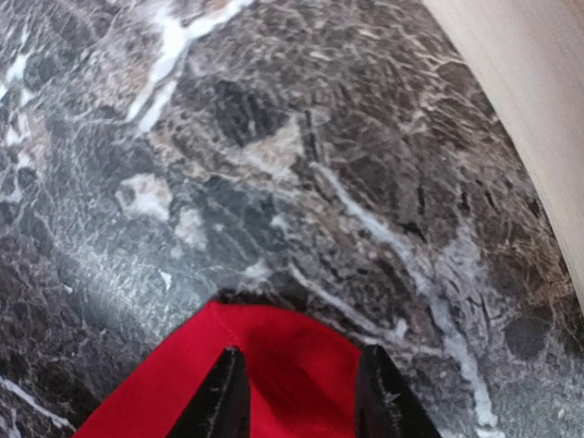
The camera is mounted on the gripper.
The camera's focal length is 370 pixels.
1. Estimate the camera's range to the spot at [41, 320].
Around 10.3 cm.
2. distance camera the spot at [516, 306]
I'd estimate 8.7 cm.
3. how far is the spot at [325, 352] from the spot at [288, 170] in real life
Around 4.7 cm, point to point.
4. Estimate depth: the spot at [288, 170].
Roughly 8.8 cm from the viewpoint.
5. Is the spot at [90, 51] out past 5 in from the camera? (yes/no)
No
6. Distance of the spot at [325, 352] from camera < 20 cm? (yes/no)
Yes
